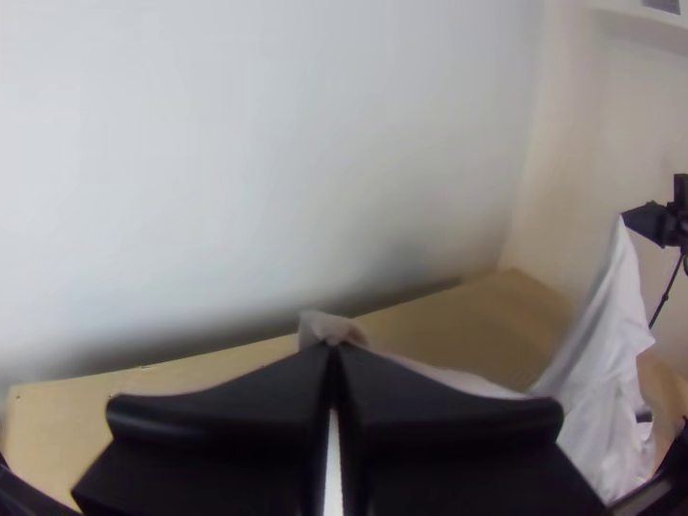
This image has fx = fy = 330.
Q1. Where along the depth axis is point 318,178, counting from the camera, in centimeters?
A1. 66.5

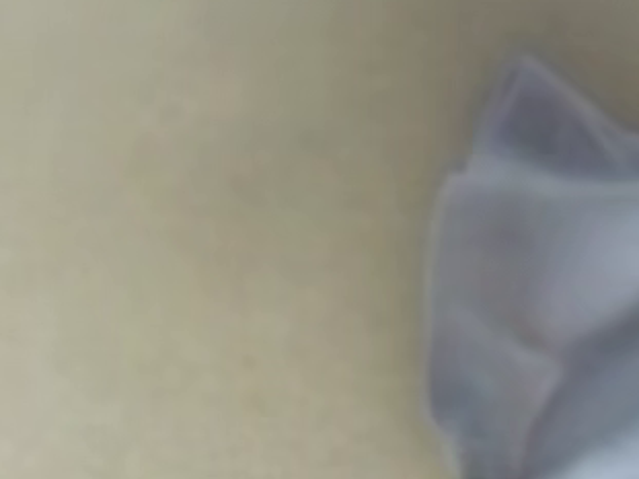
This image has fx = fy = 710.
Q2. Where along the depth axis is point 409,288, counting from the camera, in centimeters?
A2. 18.8

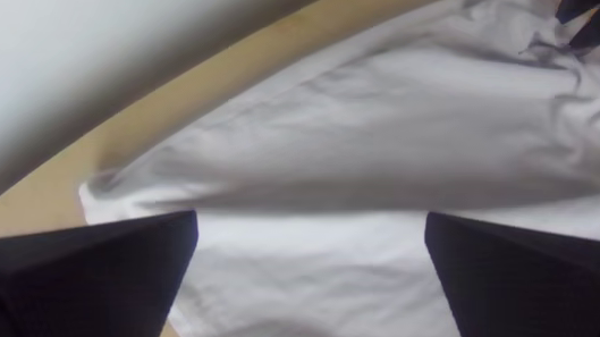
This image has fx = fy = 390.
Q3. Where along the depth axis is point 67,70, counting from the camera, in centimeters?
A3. 45.9

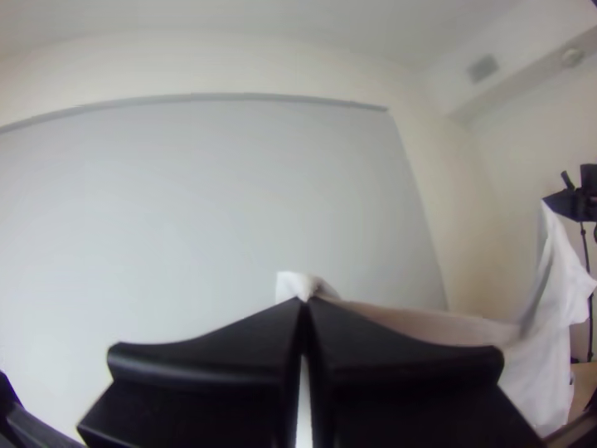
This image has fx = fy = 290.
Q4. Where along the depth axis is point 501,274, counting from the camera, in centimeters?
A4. 155.7

